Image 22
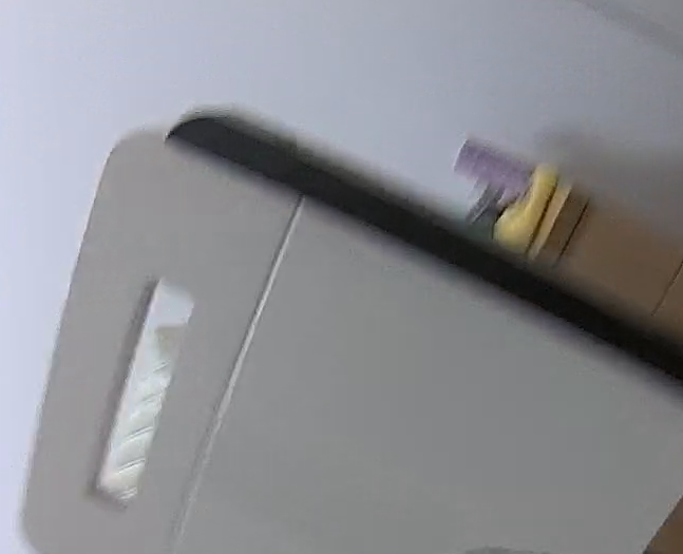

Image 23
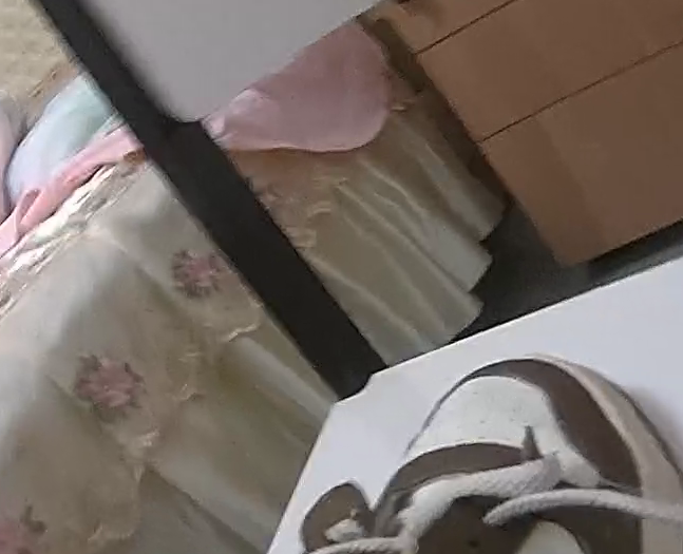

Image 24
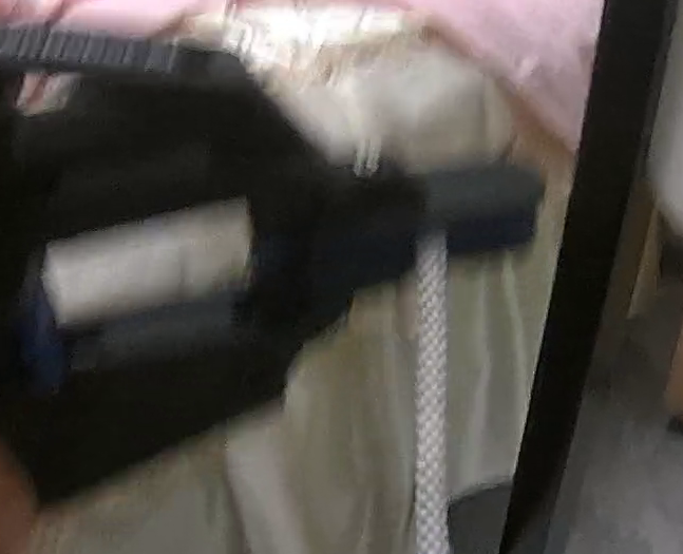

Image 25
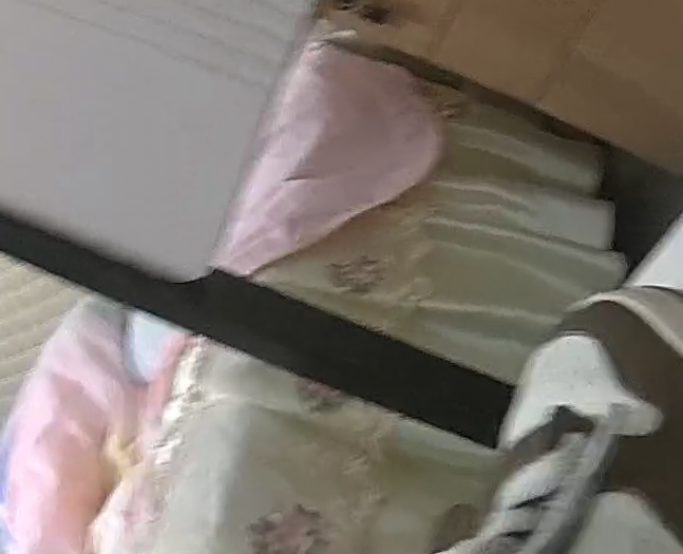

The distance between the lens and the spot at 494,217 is 90.5 centimetres.
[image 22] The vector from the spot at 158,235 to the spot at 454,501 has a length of 20.6 centimetres.
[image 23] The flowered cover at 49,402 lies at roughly 51.7 centimetres from the camera.
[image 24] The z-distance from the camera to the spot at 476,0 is 59.7 centimetres.
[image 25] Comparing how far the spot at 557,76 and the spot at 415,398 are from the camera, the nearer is the spot at 415,398.
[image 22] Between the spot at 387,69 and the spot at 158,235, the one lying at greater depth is the spot at 387,69.
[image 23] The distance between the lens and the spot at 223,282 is 69.5 centimetres.
